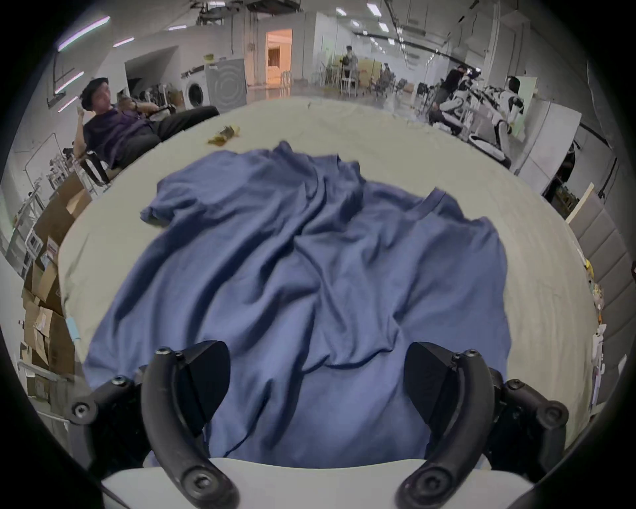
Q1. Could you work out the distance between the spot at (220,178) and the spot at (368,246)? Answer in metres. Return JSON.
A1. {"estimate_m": 0.233}

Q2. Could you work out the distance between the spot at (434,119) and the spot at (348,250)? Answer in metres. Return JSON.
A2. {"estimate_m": 3.948}

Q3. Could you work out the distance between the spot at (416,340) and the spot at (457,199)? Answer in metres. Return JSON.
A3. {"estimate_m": 0.284}

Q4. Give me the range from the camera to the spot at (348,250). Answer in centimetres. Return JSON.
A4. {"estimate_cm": 19.3}

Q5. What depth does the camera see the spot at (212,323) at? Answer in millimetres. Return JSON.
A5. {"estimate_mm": 138}

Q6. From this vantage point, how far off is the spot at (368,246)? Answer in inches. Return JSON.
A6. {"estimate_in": 7.5}

